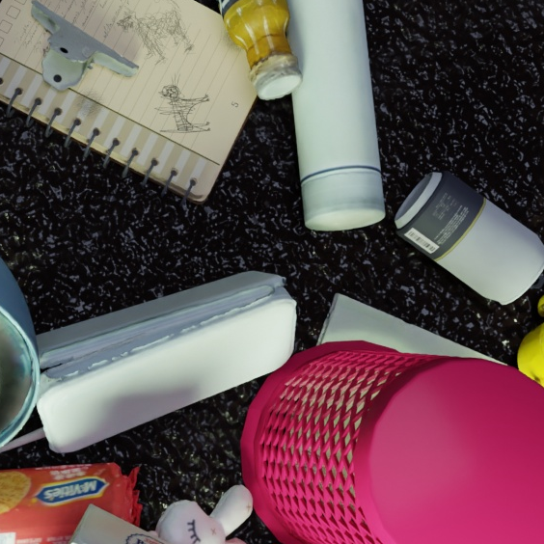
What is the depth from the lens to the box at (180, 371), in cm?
67.9
